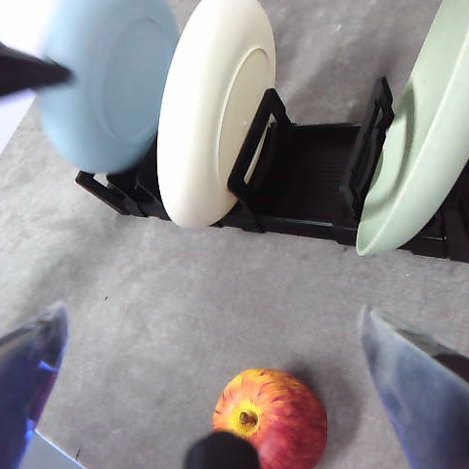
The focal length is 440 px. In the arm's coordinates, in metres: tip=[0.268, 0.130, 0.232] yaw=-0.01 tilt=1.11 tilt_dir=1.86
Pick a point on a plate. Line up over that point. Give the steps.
Plate: at (222, 72)
Where the gripper would land: (382, 455)
Gap right in the image: about -0.023 m
Gap up in the image: about 0.209 m
Image right, in the arm's axes = (cos(yaw), sin(yaw)) = (cos(-0.01), sin(-0.01)) = (1.000, -0.010)
Image up, in the arm's axes = (-sin(yaw), cos(yaw)) = (0.010, 1.000)
Move = gap right * image right + gap up * image up = -0.023 * (1.000, -0.010) + 0.209 * (0.010, 1.000) = (-0.021, 0.209) m
Goal = tip + move = (0.268, 0.130) + (-0.021, 0.209) = (0.247, 0.339) m
Length of the move = sqrt((-0.021)^2 + 0.209^2) = 0.210 m
Lined up already (within 0.02 m)? 0.210 >= 0.02, so no
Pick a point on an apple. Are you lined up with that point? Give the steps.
Apple: at (265, 405)
Where the gripper would land: (382, 455)
Gap right in the image: about -0.054 m
Gap up in the image: about 0.022 m
Image right, in the arm's axes = (cos(yaw), sin(yaw)) = (cos(-0.01), sin(-0.01)) = (1.000, -0.010)
Image up, in the arm's axes = (-sin(yaw), cos(yaw)) = (0.010, 1.000)
Move = gap right * image right + gap up * image up = -0.054 * (1.000, -0.010) + 0.022 * (0.010, 1.000) = (-0.054, 0.023) m
Goal = tip + move = (0.268, 0.130) + (-0.054, 0.023) = (0.214, 0.153) m
Length of the move = sqrt((-0.054)^2 + 0.023^2) = 0.059 m
Lined up (within 0.02 m)? 0.059 >= 0.02, so no
